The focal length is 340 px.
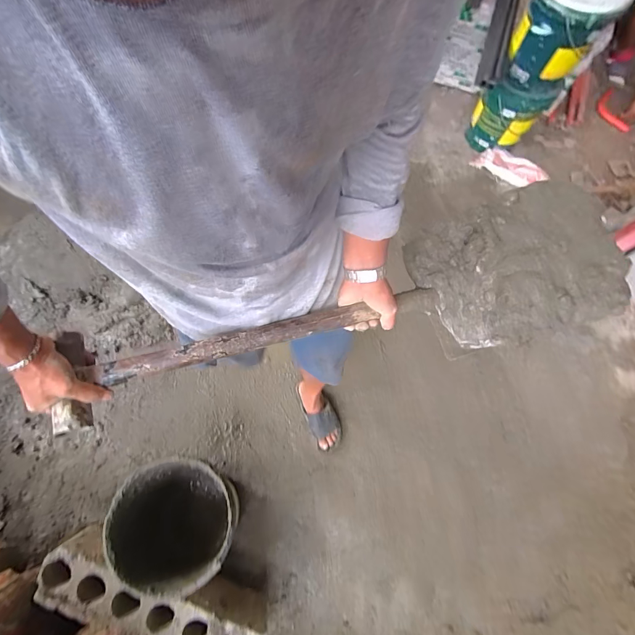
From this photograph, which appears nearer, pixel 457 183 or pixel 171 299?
pixel 171 299

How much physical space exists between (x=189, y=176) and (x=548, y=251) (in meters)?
0.537

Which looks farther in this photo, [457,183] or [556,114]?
[556,114]

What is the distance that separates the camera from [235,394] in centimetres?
127.3

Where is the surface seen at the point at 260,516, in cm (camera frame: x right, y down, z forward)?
(-19.3, 66.2, 111.7)

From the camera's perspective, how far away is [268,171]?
24.8 cm

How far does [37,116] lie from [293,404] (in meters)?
1.191

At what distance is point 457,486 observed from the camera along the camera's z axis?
120.2 centimetres

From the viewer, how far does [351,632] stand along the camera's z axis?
1.076 m

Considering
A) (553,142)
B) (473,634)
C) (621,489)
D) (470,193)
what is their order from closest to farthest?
(473,634) < (621,489) < (470,193) < (553,142)

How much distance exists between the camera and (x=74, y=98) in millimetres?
162

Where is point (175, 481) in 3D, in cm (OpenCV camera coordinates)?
(-48.1, 55.2, 111.8)

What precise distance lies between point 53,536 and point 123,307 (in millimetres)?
809

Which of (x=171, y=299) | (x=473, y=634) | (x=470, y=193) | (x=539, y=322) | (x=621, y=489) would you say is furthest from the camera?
(x=470, y=193)

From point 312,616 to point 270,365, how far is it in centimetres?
82.6

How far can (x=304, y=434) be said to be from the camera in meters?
1.233

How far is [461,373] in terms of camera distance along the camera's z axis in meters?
1.355

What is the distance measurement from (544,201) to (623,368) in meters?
1.267

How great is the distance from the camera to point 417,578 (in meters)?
1.124

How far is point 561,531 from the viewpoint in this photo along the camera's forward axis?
1193 mm

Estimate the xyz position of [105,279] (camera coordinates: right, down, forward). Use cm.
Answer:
(-91.1, -16.1, 142.0)

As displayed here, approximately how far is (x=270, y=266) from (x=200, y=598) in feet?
3.237
